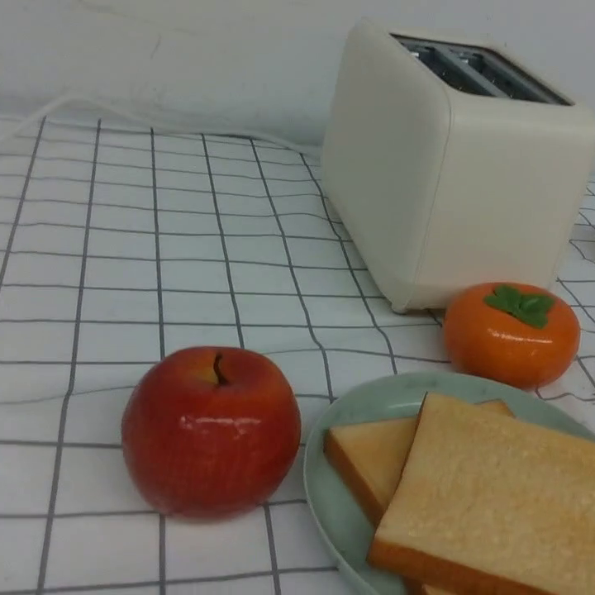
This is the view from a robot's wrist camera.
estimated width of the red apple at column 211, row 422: 77 mm
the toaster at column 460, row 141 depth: 445 mm
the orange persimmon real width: 86 mm
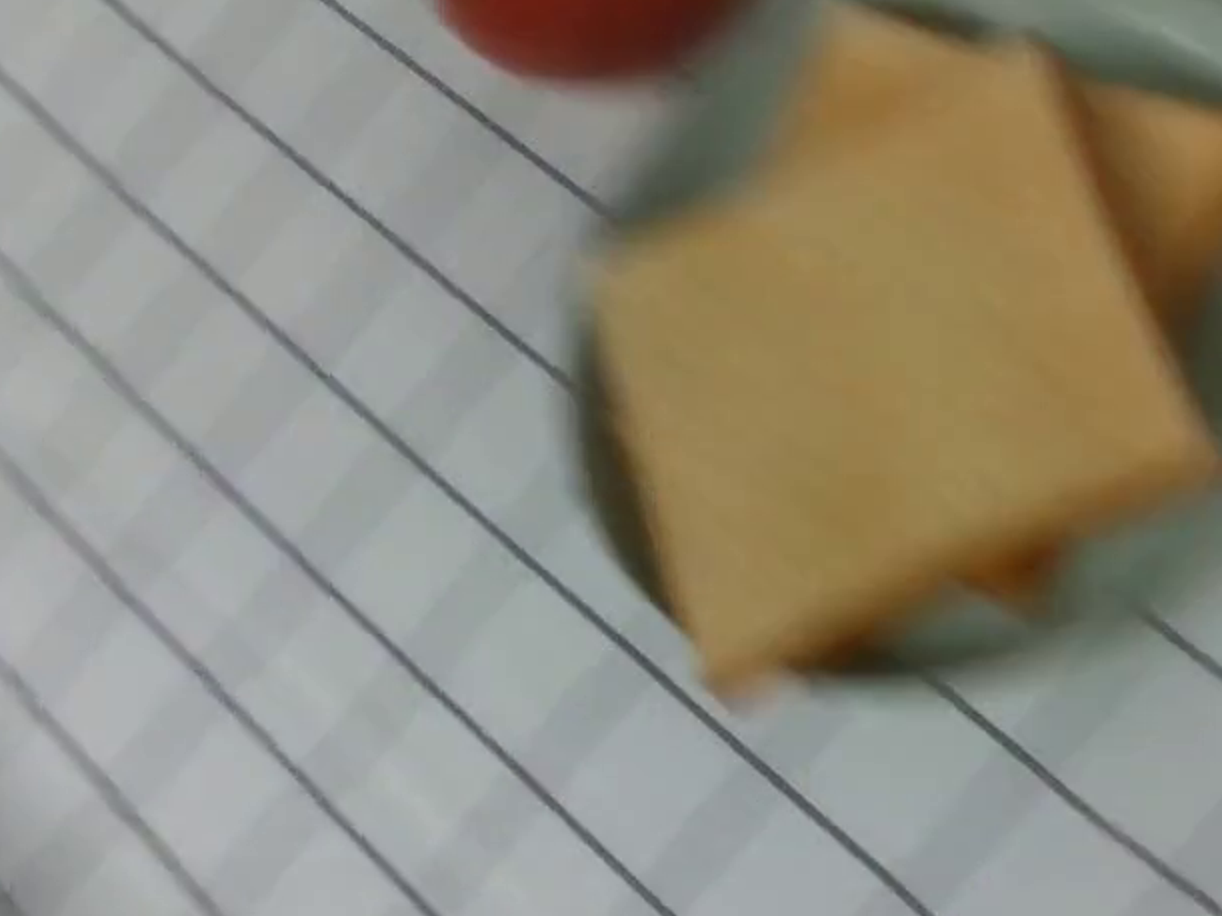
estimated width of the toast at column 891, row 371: 119 mm
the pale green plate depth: 405 mm
